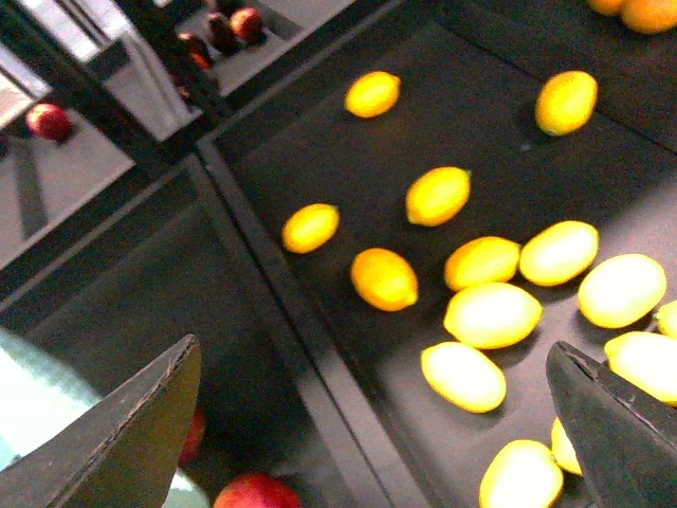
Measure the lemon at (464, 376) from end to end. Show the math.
Physical size ≈ 8.5 cm
Edge pixels: (421, 355), (503, 396)
Apparent size = √((503 − 421)² + (396 − 355)²) = 92 px
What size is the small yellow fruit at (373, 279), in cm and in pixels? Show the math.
Physical size ≈ 7.7 cm
Edge pixels: (351, 279), (416, 279)
Apparent size = 416 − 351 = 65 px
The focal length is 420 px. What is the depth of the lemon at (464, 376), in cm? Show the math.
Distance = focal length × physical size ÷ apparent size = 420 × 8.5 ÷ 92 = 38.8 cm
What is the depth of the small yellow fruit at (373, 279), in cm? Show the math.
Distance = focal length × physical size ÷ apparent size = 420 × 7.7 ÷ 65 = 49.8 cm
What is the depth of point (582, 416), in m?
0.087
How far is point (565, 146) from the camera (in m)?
0.538
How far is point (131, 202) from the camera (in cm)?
75.0
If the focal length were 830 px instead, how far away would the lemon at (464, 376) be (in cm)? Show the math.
Distance = focal length × physical size ÷ apparent size = 830 × 8.5 ÷ 92 = 76.7 cm
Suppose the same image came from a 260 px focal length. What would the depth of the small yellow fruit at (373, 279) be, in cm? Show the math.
Distance = focal length × physical size ÷ apparent size = 260 × 7.7 ÷ 65 = 30.8 cm
